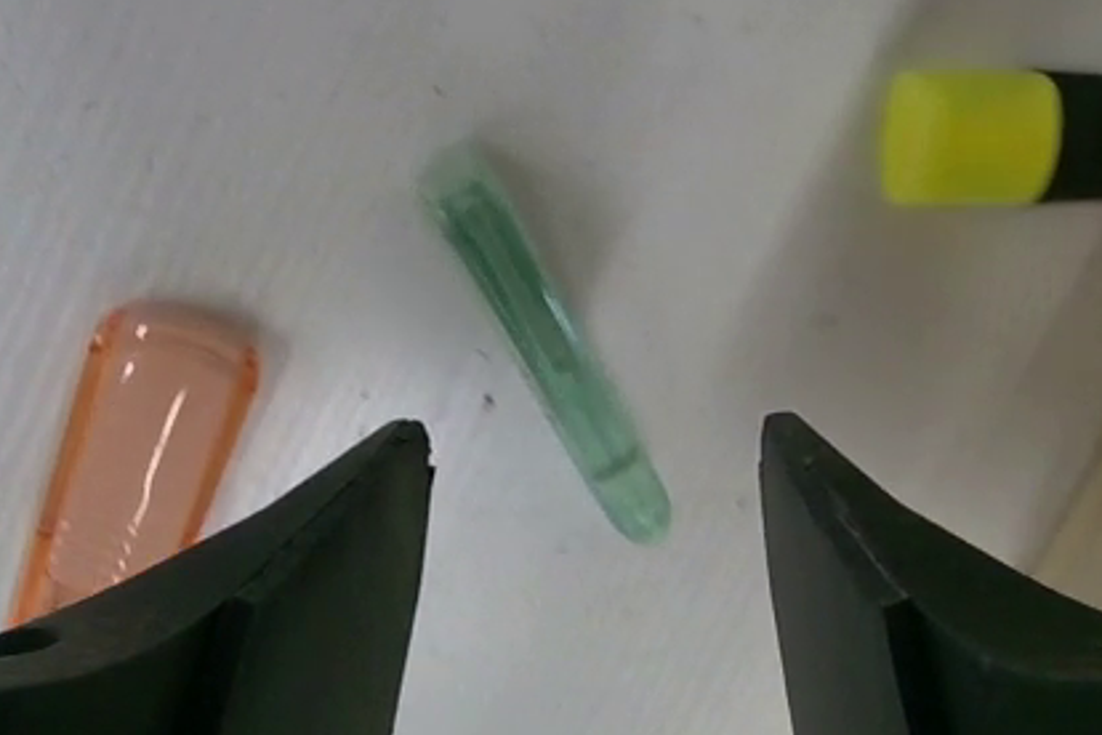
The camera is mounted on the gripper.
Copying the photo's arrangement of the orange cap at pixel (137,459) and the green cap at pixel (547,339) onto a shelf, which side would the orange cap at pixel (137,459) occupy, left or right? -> left
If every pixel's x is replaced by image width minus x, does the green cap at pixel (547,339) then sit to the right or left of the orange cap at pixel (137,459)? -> left
